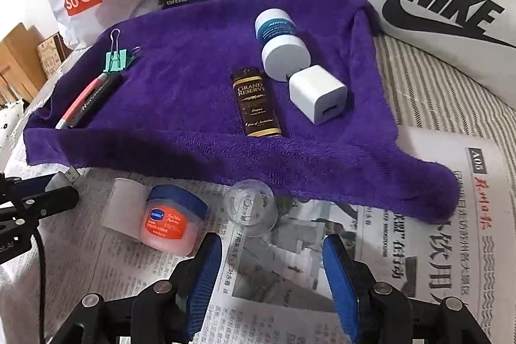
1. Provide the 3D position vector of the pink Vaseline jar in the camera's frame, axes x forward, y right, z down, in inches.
4.9, -2.0, 0.8
